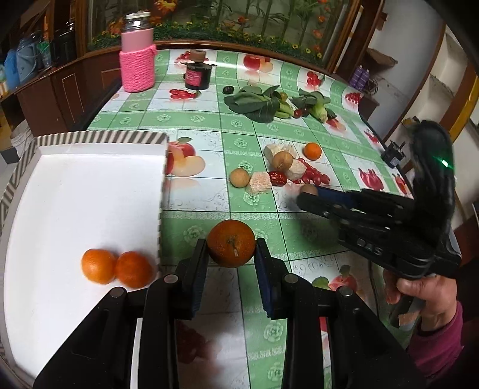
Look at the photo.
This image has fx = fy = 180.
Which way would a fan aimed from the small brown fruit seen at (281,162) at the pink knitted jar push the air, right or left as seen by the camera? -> Left
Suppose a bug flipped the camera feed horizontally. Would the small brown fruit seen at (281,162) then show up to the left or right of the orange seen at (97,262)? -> Left
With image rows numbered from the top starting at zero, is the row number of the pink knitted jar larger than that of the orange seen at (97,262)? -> No
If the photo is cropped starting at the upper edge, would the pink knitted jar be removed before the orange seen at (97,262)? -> Yes
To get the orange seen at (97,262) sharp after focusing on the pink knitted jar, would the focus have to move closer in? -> Yes
